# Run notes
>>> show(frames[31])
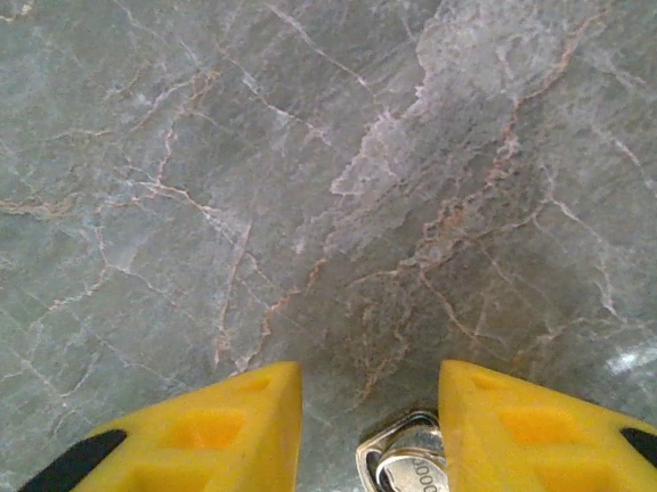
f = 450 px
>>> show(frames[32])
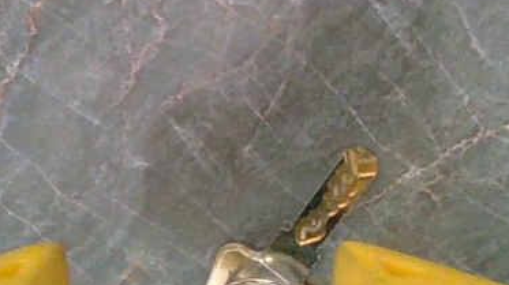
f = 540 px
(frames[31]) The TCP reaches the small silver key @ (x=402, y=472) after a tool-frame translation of 0.007 meters to the right, 0.023 meters down and 0.005 meters back.
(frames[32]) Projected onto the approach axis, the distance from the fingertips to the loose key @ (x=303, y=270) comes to 0.012 meters.
